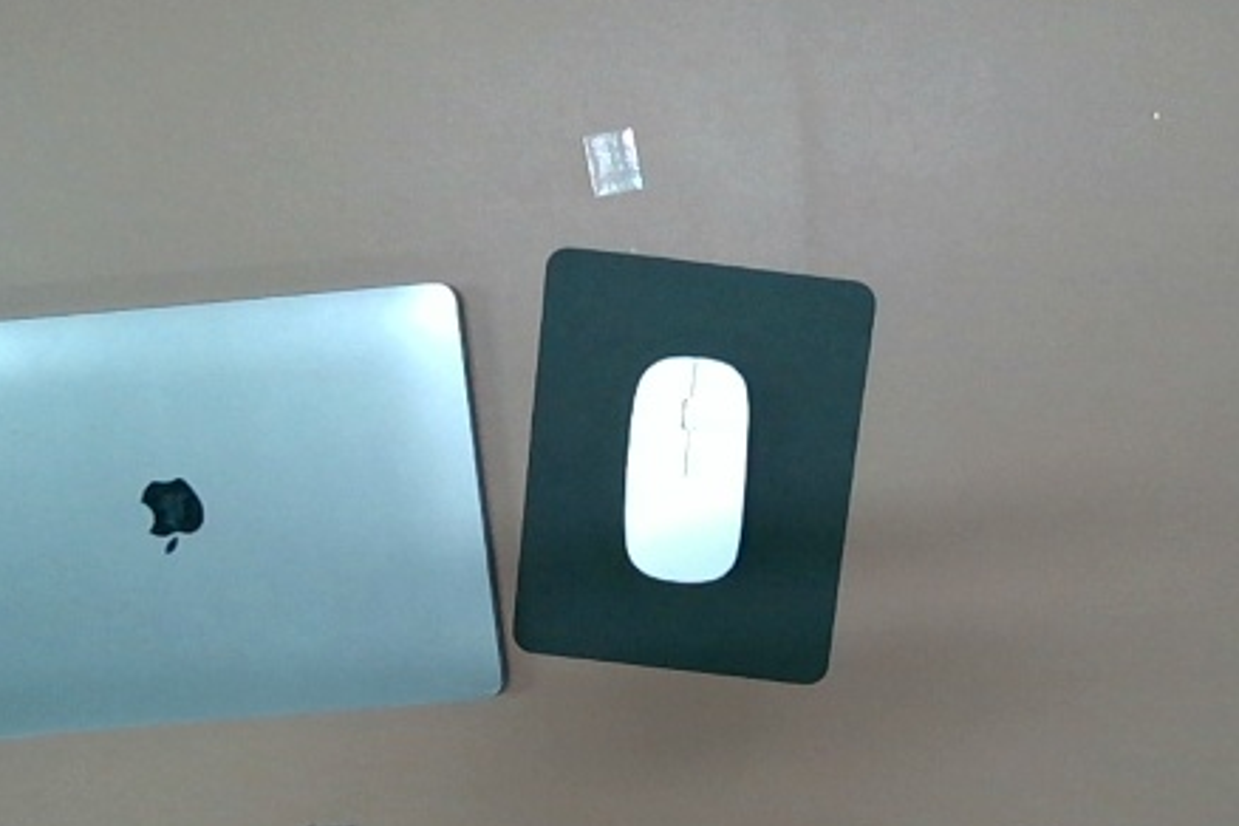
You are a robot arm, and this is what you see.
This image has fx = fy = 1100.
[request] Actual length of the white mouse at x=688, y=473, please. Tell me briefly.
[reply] Probably 11.3 centimeters.
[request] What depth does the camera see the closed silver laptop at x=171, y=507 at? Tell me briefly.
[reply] Its depth is about 54.5 centimeters.
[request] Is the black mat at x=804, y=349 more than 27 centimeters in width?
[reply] no
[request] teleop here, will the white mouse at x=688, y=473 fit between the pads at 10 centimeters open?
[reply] yes
